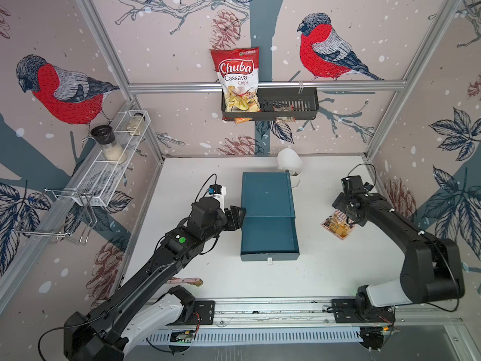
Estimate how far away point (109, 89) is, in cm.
86.2
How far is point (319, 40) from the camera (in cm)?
84.4
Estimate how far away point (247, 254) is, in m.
0.668
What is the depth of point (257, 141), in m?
1.223
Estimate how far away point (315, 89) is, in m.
0.919
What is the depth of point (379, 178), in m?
1.179
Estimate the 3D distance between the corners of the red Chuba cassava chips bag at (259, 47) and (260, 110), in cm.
22.8
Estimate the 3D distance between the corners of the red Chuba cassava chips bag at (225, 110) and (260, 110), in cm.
14.2
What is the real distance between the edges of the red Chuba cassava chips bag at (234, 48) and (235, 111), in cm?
23.3
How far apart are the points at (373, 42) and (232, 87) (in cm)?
57.5
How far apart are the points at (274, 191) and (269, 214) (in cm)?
10.5
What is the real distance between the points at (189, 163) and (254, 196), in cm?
58.6
